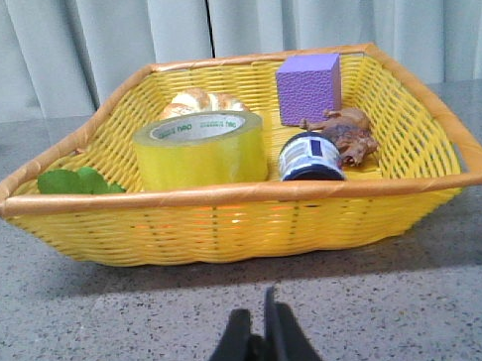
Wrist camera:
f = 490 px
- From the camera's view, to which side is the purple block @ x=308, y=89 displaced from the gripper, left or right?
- Right.
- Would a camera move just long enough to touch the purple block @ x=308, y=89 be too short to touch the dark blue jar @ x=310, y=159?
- No.
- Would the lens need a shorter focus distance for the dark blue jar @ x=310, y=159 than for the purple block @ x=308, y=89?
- Yes.
